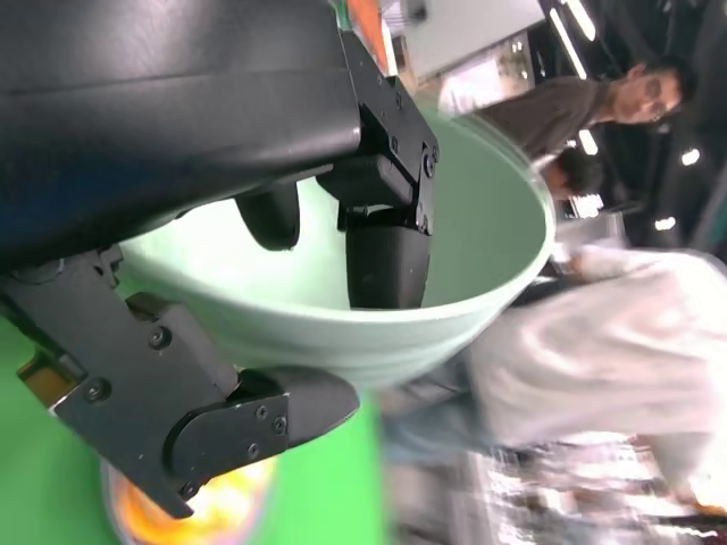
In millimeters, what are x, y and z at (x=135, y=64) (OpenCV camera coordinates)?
(-34, -30, 63)

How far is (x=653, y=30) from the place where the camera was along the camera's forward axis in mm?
3957

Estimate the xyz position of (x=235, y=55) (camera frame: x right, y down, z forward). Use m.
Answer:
(-0.023, -0.037, 0.074)

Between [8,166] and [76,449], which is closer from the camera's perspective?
[8,166]

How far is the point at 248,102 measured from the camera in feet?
0.247

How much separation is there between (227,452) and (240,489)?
33.4cm

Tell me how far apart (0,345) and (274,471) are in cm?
33.7

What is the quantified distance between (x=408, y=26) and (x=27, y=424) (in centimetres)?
131.3

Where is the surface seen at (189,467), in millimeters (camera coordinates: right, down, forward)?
(-39, 41, 94)

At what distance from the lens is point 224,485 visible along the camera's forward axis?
369 mm

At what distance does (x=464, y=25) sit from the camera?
120.0cm

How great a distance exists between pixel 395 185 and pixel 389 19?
1.401 m

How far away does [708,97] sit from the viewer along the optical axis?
12.069 ft

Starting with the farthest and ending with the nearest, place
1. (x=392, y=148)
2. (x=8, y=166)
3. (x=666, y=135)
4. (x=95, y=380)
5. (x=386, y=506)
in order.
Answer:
1. (x=666, y=135)
2. (x=386, y=506)
3. (x=392, y=148)
4. (x=95, y=380)
5. (x=8, y=166)

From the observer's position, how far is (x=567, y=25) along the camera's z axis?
4.804 m

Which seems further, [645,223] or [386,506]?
[645,223]

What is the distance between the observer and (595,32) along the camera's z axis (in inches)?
180.24

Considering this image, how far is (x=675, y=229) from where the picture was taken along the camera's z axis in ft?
15.526

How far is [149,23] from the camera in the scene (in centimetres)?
6.4

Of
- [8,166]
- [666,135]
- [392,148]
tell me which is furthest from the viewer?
[666,135]

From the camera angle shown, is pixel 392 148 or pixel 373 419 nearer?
pixel 392 148

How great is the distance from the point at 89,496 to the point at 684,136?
5158mm
